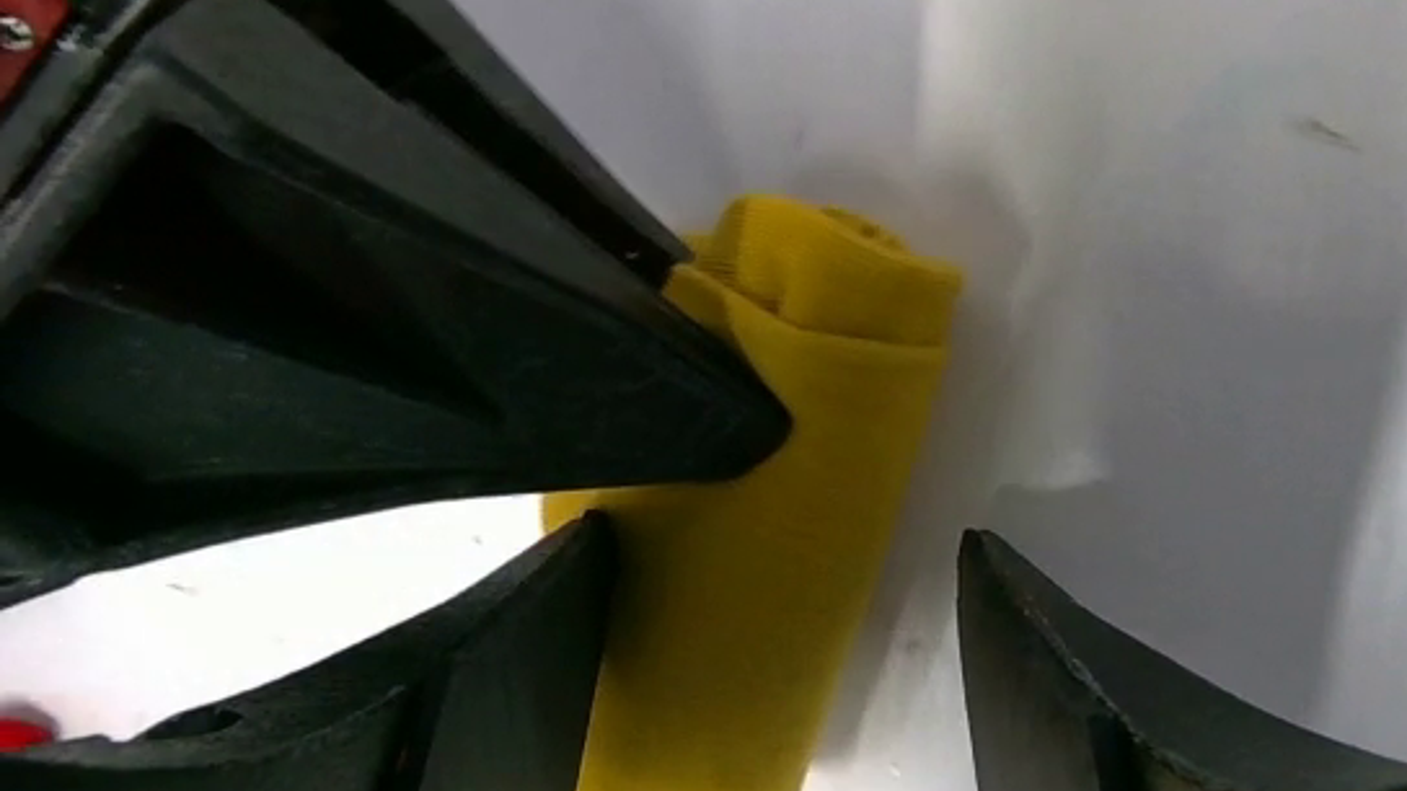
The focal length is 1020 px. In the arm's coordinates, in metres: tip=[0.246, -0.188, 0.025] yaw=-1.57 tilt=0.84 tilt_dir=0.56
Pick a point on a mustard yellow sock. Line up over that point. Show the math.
Mustard yellow sock: pixel (751, 575)
Going straight down, the gripper lands at: (783, 548)
Gap right in the picture ≈ 0.004 m
Gap up in the picture ≈ 0.000 m
Picture right, in the arm's axes = (cos(yaw), sin(yaw)) = (cos(-1.57), sin(-1.57)) = (0.001, -1.000)
Picture up, in the arm's axes = (-sin(yaw), cos(yaw)) = (1.000, 0.001)
Move = gap right · picture right + gap up · picture up = 0.004 · (0.001, -1.000) + 0.000 · (1.000, 0.001) = (0.000, -0.004) m
New position = tip + move = (0.246, -0.188) + (0.000, -0.004) = (0.246, -0.192) m
Distance to move = √(0.000² + (-0.004)²) = 0.004 m
Already lined up (within 0.02 m)? 0.004 < 0.02, so yes
